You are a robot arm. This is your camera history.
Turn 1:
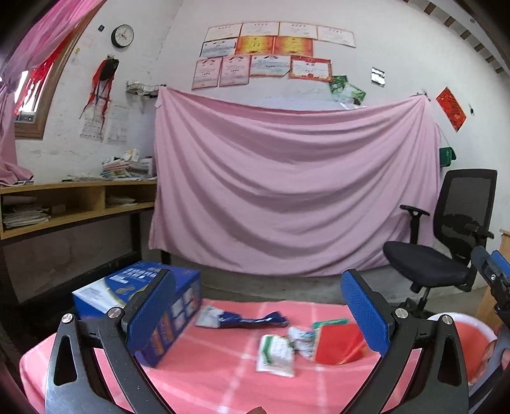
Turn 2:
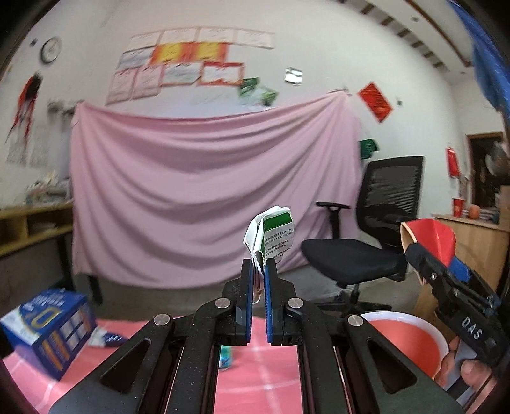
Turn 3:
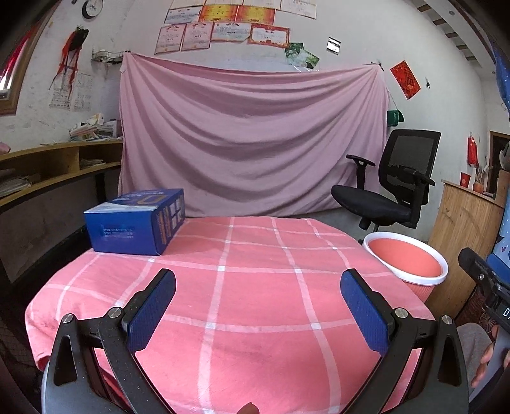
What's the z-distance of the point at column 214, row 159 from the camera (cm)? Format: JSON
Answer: {"answer_cm": 111.6}
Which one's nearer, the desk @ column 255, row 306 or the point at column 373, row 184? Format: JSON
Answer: {"answer": "desk @ column 255, row 306"}
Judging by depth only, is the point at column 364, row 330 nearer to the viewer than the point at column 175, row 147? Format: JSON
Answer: {"answer": true}
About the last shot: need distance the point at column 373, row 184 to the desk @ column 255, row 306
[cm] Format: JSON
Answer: {"answer_cm": 135.5}
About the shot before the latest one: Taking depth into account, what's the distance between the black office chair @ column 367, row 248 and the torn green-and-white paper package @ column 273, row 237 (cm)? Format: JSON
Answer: {"answer_cm": 89.4}
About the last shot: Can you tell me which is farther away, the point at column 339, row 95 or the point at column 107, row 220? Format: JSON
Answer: {"answer": "point at column 339, row 95"}
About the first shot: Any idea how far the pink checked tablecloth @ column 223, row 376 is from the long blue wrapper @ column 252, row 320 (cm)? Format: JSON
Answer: {"answer_cm": 11.5}
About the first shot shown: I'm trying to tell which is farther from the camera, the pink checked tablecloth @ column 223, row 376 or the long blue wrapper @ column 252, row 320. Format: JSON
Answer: {"answer": "long blue wrapper"}
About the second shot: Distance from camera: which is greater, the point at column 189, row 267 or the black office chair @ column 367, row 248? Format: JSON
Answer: {"answer": "point at column 189, row 267"}
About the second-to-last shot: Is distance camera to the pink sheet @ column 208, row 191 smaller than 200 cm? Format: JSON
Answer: {"answer": true}
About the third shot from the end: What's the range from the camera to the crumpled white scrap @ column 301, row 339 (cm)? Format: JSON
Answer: {"answer_cm": 26.7}
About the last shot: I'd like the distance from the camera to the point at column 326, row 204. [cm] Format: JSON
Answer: {"answer_cm": 126.9}
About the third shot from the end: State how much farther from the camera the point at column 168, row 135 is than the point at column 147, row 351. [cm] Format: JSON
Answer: {"answer_cm": 87.9}
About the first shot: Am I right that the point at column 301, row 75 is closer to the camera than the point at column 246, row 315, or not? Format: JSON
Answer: {"answer": false}
